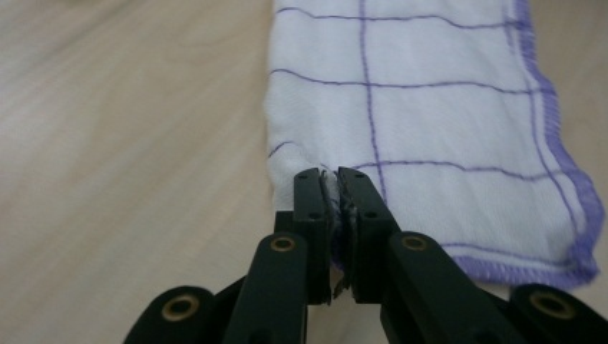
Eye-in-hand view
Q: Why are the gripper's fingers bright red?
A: They aren't red; they're black.
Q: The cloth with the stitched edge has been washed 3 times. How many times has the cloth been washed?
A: The cloth has been washed 3 times.
Q: Find the distance between the spot at pixel (390, 324) and the camera.
A: Close to 0.071 m.
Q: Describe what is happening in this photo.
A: A black gripper reaches in from the bottom of the view, with its two fingers close together at the edge of a white cloth. The cloth has purple lines and purple stitching along its edge. It lies on a pale surface that looks like wood.
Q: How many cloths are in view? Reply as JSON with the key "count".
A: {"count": 1}
Q: i need the depth for the spot at pixel (380, 273)
A: It's about 0.077 m away.
Q: Ranking the cloth near (430, 122) and the spot at pixel (167, 221) by distance from the camera, which comes out farther?
A: It's the cloth near (430, 122).
Q: The spot at pixel (19, 123) or the spot at pixel (582, 267), which one's closer?
A: The spot at pixel (582, 267) is closer to the camera.
